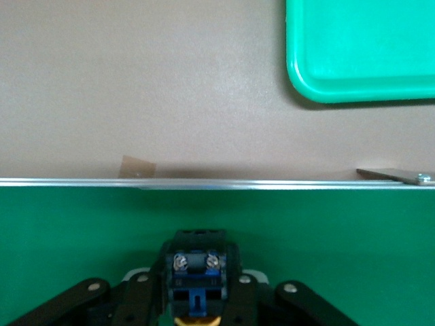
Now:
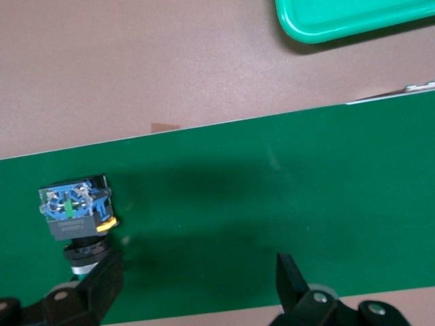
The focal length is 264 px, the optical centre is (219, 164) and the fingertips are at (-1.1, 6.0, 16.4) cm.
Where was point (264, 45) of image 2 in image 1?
[266, 91]
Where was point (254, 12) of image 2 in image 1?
[261, 53]
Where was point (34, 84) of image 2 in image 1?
out of view
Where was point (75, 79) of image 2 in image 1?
[41, 90]
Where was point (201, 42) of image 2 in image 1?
[196, 75]
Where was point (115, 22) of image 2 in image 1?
[100, 33]
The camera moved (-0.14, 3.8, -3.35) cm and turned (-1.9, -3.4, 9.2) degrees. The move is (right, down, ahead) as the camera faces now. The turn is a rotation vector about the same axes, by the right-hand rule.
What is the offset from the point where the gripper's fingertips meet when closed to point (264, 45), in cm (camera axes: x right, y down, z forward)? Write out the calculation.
Same point in image 1: (266, 91)
Lens distortion: small
Without the rotation = (266, 91) rotated by (1.9, 3.4, -9.2) degrees = (270, 73)
Shift in y = 73 − 45 = 28 px
Pixels from centre = 73 − 164 = -91 px
Depth = (focal length × move down − pixels from centre × move ahead) ÷ shift = (264 × 3.8 − (-91) × (-3.35)) ÷ 28 = (1003.2 − 304.85) ÷ 28 = 698.35 ÷ 28 = 24.9 cm
Right of the camera = (x − centre x) × depth ÷ focal length = (264 − 219) × 24.9 ÷ 264 = 4.2 cm
Down from the camera = (y − centre y) × depth ÷ focal length = (45 − 164) × 24.9 ÷ 264 = -11.2 cm
From the fingertips = (right, down, depth) − fingertips = (4.2, -11.2, 24.9) − (-1.1, 6.0, 16.4) = (5.3, -17.2, 8.5) cm
If I closed now, would that point be between the fingertips? no
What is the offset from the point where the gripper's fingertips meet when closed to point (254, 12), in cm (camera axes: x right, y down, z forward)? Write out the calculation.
Same point in image 1: (261, 53)
Lens distortion: small
Without the rotation = (261, 53) rotated by (1.9, 3.4, -9.2) degrees = (258, 35)
Shift in y = 35 − 12 = 23 px
Pixels from centre = 35 − 164 = -129 px
Depth = (focal length × move down − pixels from centre × move ahead) ÷ shift = (264 × 3.8 − (-129) × (-3.35)) ÷ 23 = (1003.2 − 432.15) ÷ 23 = 571.05 ÷ 23 = 24.8 cm
Right of the camera ≈ 3.3 cm
Down from the camera ≈ -14.5 cm
From the fingertips = (right, down, depth) − fingertips = (3.3, -14.5, 24.8) − (-1.1, 6.0, 16.4) = (4.4, -20.5, 8.4) cm
If I closed now, would that point be between the fingertips? no
